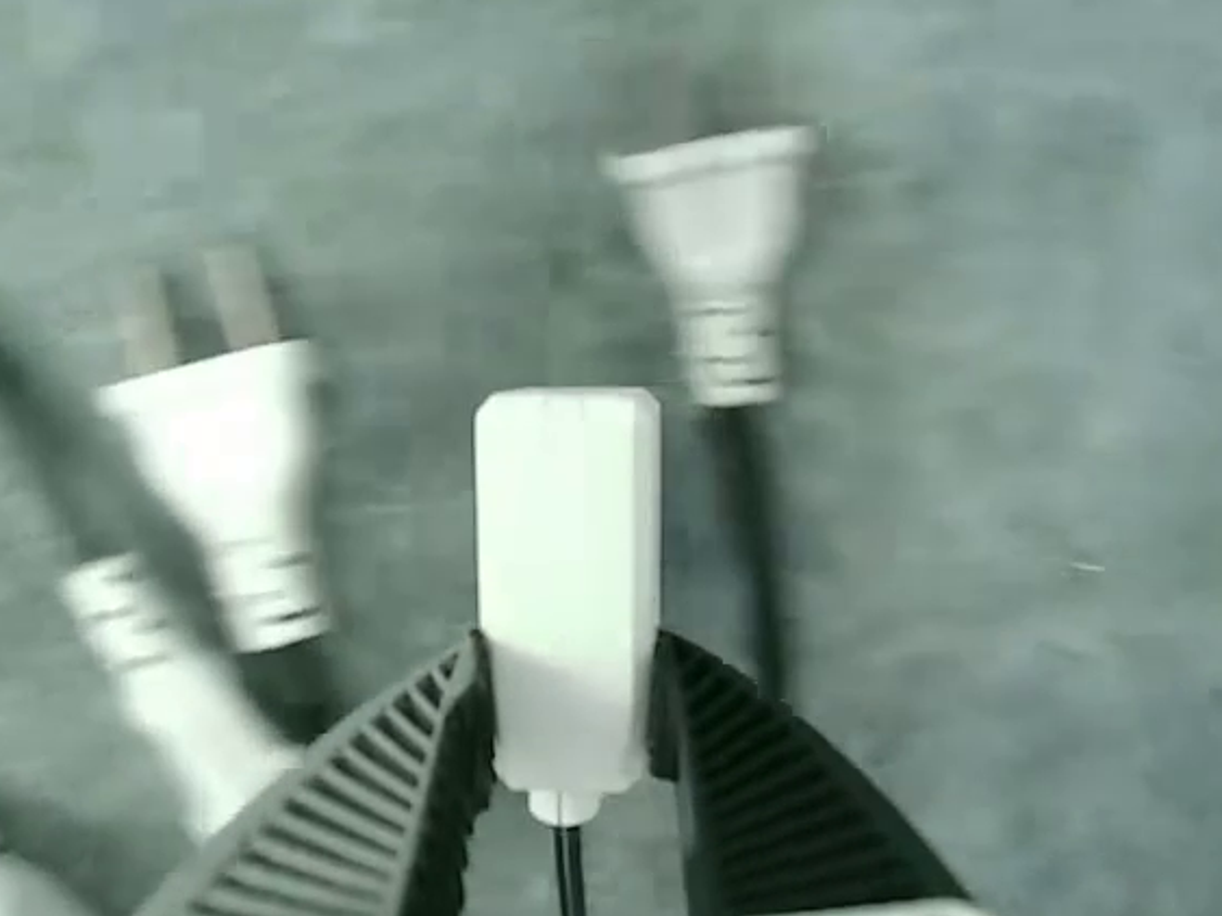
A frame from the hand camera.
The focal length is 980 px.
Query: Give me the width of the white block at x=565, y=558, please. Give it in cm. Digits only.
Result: 2.2
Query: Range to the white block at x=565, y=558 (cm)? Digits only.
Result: 11.8
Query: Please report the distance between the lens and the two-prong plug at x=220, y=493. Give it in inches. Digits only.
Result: 5.1
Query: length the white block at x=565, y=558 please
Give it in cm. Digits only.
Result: 5.5
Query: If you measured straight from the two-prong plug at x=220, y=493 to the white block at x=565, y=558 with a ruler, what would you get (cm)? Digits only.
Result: 4.8
